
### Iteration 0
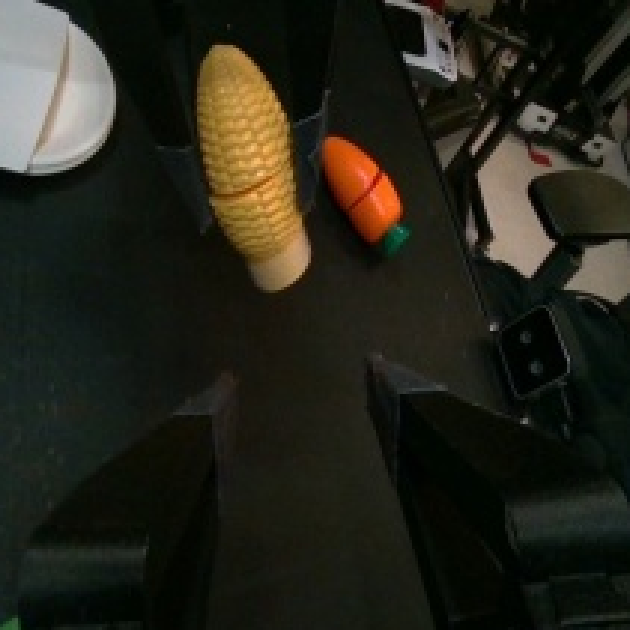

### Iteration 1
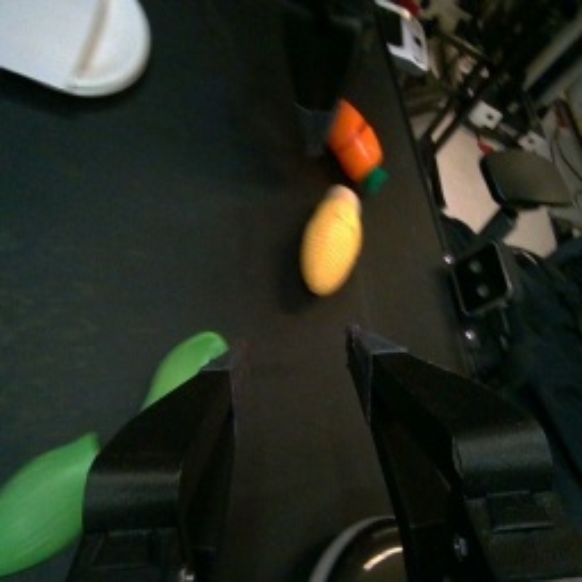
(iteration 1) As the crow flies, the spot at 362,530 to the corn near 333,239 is 0.139 metres.
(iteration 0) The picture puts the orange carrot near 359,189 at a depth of 0.337 metres.
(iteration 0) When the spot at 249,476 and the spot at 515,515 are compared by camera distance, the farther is the spot at 249,476.
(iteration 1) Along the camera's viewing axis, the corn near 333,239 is 0.250 metres out.
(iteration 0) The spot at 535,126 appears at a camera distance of 2.733 metres.
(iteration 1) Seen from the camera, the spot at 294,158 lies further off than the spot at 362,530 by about 0.111 metres.
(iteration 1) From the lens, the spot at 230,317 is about 0.240 metres away.
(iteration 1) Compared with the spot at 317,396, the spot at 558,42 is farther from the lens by 2.071 metres.
